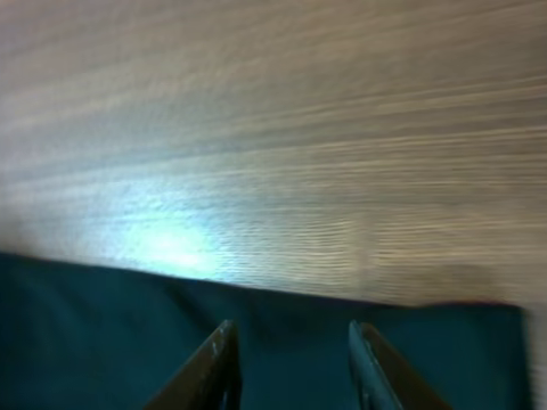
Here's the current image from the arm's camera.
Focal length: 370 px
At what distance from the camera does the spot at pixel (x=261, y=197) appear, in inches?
9.4
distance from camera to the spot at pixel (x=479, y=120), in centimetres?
19.3
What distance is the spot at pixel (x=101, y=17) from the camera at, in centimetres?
34.2
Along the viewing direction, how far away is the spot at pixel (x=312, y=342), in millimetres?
208
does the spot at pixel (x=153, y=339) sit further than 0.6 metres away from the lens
No.
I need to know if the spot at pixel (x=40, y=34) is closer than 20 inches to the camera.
Yes.
